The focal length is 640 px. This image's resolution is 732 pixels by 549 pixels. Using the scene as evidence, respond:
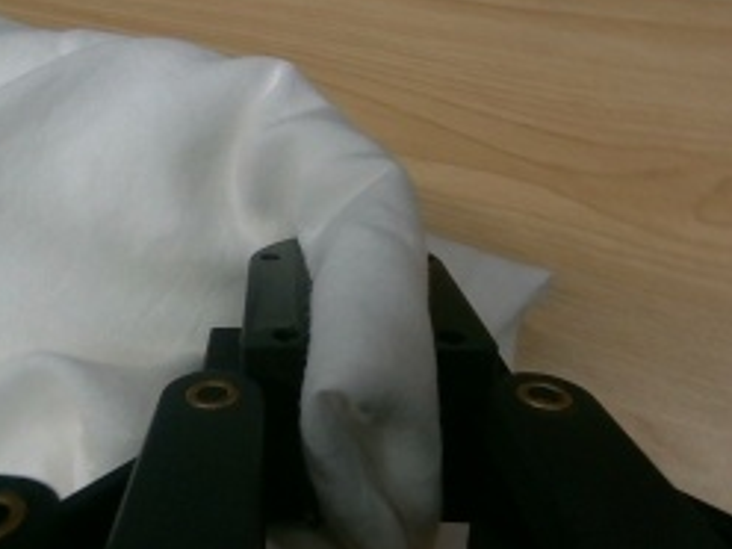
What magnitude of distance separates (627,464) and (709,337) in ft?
0.27

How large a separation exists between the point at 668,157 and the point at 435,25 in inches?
2.89

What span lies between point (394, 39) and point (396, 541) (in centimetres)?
14.9

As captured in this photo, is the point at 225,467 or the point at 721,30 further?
the point at 721,30

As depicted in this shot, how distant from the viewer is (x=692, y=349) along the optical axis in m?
0.14

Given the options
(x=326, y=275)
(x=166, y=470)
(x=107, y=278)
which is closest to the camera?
(x=166, y=470)

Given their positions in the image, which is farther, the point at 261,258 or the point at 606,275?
the point at 606,275

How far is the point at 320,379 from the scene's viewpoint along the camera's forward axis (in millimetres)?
72

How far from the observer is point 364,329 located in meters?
0.08

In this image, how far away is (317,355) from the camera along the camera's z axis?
75 mm

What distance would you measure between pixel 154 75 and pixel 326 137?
4.5cm

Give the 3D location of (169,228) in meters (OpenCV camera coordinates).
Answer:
(-0.037, -0.009, 0.118)

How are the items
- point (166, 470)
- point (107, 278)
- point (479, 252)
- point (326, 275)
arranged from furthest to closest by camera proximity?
point (479, 252), point (107, 278), point (326, 275), point (166, 470)

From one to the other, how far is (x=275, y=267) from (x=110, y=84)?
67 millimetres

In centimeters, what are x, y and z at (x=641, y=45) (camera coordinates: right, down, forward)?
(7.1, -6.0, 17.9)

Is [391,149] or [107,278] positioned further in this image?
[391,149]

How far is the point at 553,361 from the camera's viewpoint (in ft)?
0.45

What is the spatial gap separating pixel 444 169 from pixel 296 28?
0.232 feet

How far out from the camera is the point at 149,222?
0.387 feet

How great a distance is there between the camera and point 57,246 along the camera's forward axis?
11.7 centimetres

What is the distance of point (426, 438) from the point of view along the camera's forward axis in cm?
7.8

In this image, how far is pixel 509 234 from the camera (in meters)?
0.15

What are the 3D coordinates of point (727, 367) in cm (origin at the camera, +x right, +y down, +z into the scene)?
(6.9, 1.8, 13.4)
